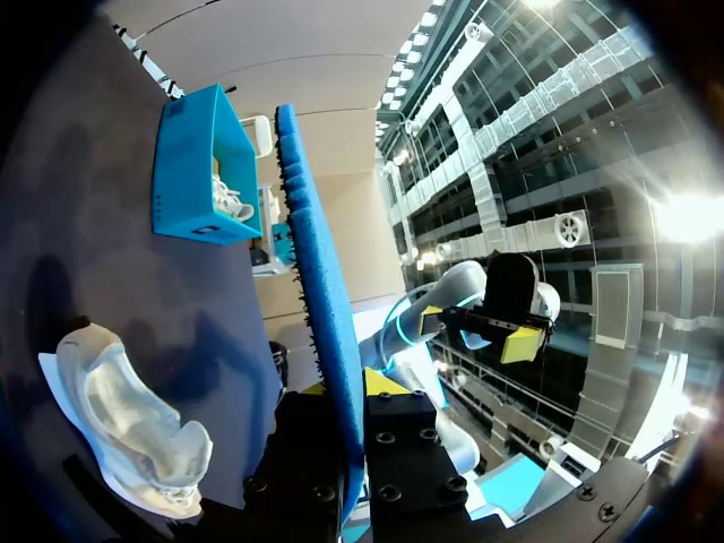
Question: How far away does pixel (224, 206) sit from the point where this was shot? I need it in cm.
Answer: It's 48.4 cm away.

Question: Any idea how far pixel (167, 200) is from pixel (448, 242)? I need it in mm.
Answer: It's about 6541 mm.

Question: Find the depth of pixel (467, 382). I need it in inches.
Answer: 240.9 in, roughly.

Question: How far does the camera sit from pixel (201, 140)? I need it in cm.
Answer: Depth: 30.8 cm.

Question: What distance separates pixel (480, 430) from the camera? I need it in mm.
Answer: About 5610 mm.

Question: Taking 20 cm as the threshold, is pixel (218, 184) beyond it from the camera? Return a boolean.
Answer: true

